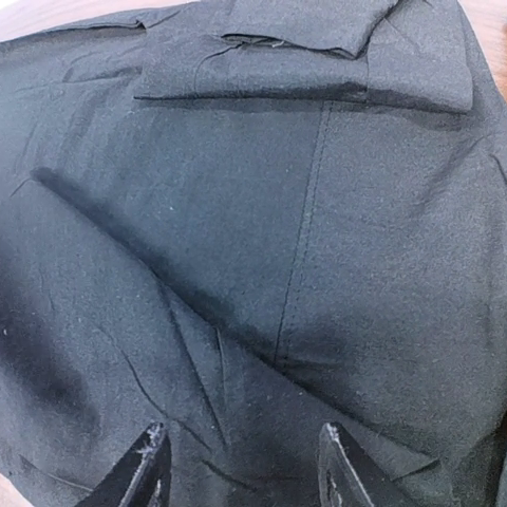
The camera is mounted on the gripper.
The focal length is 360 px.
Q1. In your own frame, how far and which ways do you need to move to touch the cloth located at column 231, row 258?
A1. It needs 5 mm left, 22 mm up and 78 mm forward.

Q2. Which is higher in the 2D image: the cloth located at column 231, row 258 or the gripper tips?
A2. In the 2D image, the cloth located at column 231, row 258 appears higher than the gripper tips.

